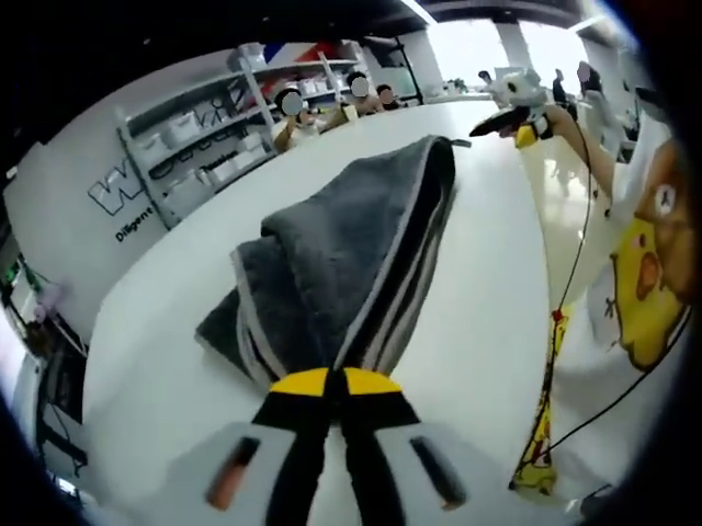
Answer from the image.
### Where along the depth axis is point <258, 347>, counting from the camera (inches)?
Close to 4.8 in.

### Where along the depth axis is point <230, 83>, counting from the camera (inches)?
Close to 75.9 in.

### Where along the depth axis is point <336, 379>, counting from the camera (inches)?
Close to 4.0 in.

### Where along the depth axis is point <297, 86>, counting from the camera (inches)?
Close to 96.7 in.

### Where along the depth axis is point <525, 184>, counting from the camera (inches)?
Close to 8.5 in.

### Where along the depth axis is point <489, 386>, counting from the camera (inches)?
Close to 3.6 in.

